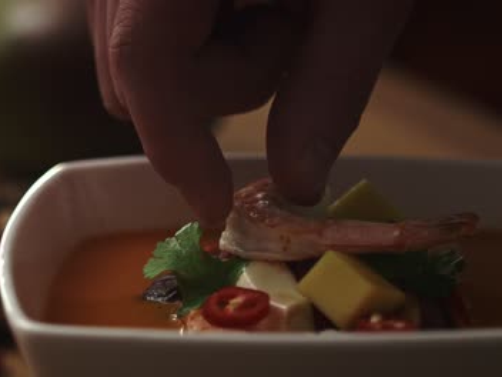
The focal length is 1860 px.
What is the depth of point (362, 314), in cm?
57.6
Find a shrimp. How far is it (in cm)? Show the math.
Position in the image: (320, 236)
Opposite edges: (226, 227), (471, 233)
Span in pixels = sqrt((471 - 226)**2 + (233 - 227)**2) = 245 px
Physical span ~ 7.9 cm
Depth = focal length * physical span / span in pixels = 1860 * 7.9 / 245 = 60.0 cm
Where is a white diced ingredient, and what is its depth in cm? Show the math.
Position in the image: (280, 294)
Opposite edges: (251, 262), (310, 330)
Span in pixels = sqrt((310 - 251)**2 + (330 - 262)**2) = 90 px
Physical span ~ 2.8 cm
Depth = focal length * physical span / span in pixels = 1860 * 2.8 / 90 = 57.9 cm
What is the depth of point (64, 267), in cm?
65.8
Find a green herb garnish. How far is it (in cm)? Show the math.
Position in the image: (193, 267)
Opposite edges: (154, 249), (234, 284)
Span in pixels = sqrt((234 - 154)**2 + (284 - 249)**2) = 87 px
Physical span ~ 2.9 cm
Depth = focal length * physical span / span in pixels = 1860 * 2.9 / 87 = 62.0 cm
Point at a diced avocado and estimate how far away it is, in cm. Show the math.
Position in the image: (348, 290)
Opposite edges: (304, 277), (401, 304)
Span in pixels = sqrt((401 - 304)**2 + (304 - 277)**2) = 101 px
Physical span ~ 3.1 cm
Depth = focal length * physical span / span in pixels = 1860 * 3.1 / 101 = 57.1 cm
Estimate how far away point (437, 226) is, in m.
0.594
